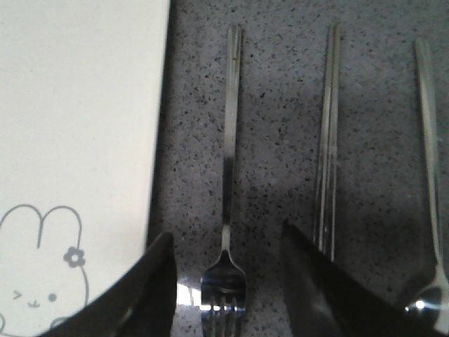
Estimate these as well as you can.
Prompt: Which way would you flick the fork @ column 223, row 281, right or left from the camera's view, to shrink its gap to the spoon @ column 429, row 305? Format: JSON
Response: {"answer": "right"}

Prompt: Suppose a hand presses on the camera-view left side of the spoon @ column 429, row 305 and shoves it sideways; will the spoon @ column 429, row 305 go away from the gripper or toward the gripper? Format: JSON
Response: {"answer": "away from the gripper"}

